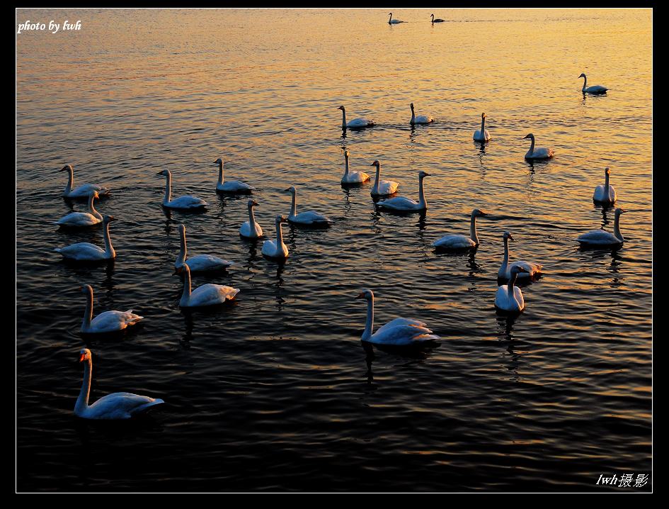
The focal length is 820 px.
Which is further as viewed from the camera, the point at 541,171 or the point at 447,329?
the point at 541,171

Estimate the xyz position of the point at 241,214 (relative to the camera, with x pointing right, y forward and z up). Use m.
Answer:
(-3.60, 31.55, 1.54)

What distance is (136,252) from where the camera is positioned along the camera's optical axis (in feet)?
89.2

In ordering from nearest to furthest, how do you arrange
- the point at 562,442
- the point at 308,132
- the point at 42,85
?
the point at 562,442, the point at 308,132, the point at 42,85

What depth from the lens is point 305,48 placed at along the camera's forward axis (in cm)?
7544

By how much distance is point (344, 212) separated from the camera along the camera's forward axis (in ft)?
104

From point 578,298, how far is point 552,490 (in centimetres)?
941

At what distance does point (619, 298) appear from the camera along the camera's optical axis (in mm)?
23109

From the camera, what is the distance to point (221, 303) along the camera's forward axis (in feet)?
75.2

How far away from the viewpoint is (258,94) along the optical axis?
5488 cm

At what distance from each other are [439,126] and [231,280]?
25.2 meters

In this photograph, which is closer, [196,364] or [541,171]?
[196,364]

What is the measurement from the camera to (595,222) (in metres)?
30.0

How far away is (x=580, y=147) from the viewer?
41312 millimetres

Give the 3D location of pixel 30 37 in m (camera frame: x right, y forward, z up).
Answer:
(-29.44, 79.44, 20.96)

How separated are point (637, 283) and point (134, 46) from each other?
200ft

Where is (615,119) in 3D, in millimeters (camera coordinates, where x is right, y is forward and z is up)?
(16355, 47688, 7848)

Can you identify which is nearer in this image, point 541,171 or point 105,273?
point 105,273

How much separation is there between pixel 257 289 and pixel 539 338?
8320mm

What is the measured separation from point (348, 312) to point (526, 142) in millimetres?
23506

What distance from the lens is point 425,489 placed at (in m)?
14.7

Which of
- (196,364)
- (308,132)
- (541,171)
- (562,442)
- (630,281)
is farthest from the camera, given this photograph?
(308,132)

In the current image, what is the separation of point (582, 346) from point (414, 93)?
1480 inches
